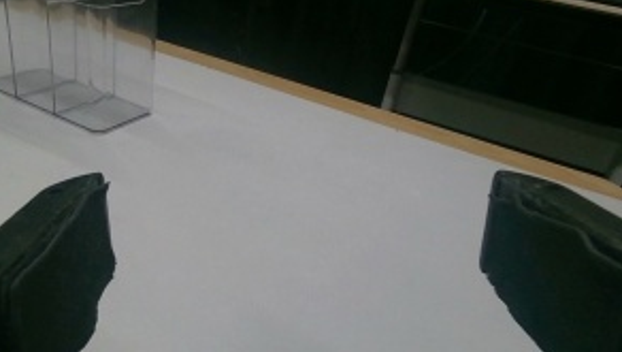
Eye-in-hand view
Q: What's the camera-distance offset of point (452, 56) beyond point (361, 182)?
A: 142.2 centimeters
Q: What's the distance to point (292, 141) from the camera position?
A: 35.4 centimeters
Q: Find the distance between point (271, 314) and the container seen at (62, 39).
A: 21.6 centimeters
Q: The container seen at (62, 39) — depth?
A: 27.5 centimeters
Q: Please compute the straight-line distance between point (175, 84) and point (292, 141).
A: 13.5 centimeters
Q: Under 50 centimeters from the camera, point (107, 50)?
A: yep
Q: Roughly how far is point (361, 182) from point (452, 56) in the actual scene?
A: 156.3 centimeters
Q: is point (531, 312) more distant from the lens than point (271, 314)
A: nope
